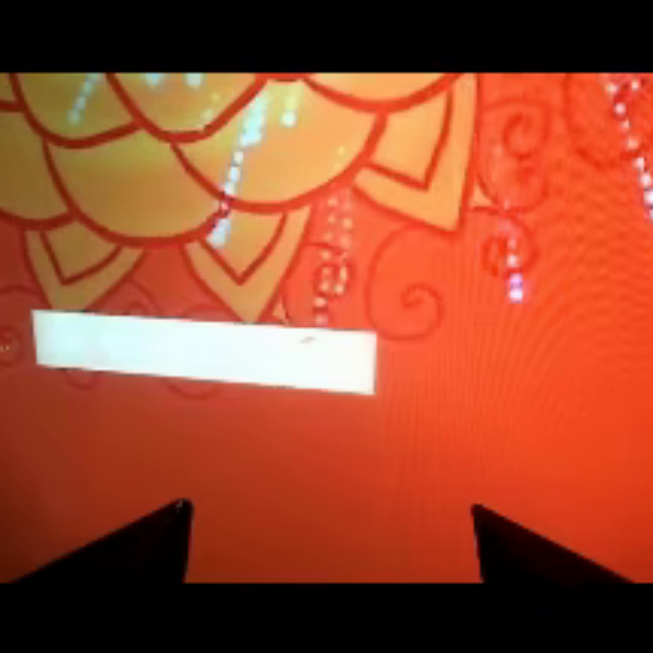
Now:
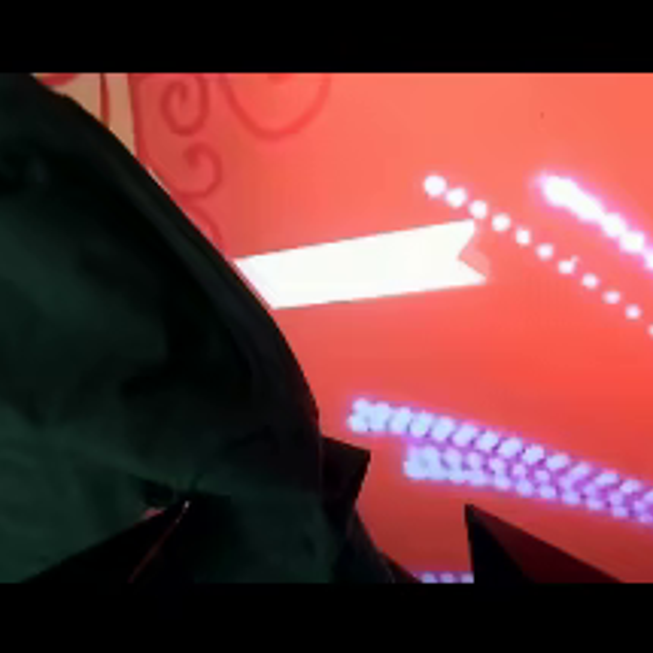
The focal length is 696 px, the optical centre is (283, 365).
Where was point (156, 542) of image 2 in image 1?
on the gripper
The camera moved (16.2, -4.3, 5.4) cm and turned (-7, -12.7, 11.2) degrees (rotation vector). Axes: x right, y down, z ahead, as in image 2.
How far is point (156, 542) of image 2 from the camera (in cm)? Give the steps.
In image 1: it moves with the camera, so can't triangulate
Depth by eye ≈ 15.9 cm
